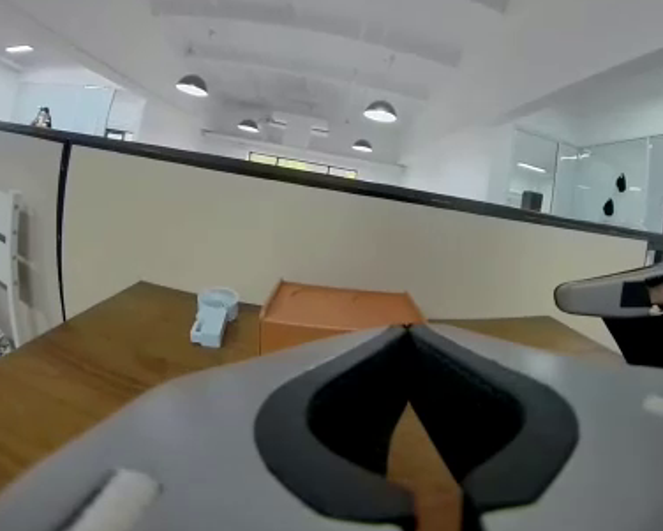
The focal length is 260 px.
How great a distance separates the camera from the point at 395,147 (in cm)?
503.8

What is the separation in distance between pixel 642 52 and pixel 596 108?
218.8 cm

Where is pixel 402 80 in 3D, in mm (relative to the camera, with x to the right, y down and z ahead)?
(1109, -3239, 3814)

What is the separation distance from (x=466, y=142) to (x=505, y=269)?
3.80 metres

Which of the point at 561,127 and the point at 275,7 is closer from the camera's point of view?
the point at 561,127

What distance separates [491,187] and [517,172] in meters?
0.57

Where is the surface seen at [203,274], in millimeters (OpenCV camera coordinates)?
(-263, 25, 565)

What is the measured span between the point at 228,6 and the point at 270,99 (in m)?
2.23

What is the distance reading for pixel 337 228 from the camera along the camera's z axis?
53.7cm

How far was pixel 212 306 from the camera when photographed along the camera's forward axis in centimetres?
46.7

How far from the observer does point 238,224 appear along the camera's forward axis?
0.54 m

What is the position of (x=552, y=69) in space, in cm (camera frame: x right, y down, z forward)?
(194.4, -173.9, 141.2)

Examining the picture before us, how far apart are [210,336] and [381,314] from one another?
0.26 m

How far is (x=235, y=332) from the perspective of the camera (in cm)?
46.7

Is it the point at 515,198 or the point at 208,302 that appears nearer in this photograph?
the point at 208,302

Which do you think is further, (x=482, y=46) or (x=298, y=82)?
(x=298, y=82)

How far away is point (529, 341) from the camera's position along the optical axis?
47.1cm

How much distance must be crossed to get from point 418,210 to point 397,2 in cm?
364.8

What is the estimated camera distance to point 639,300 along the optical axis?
10.3 centimetres

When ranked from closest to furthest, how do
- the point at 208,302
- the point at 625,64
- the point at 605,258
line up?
the point at 208,302 → the point at 605,258 → the point at 625,64

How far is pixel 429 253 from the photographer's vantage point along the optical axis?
549 millimetres

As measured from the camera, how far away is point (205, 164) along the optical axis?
0.52 m

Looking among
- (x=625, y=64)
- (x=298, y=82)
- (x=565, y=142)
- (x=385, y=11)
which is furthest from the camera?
(x=298, y=82)
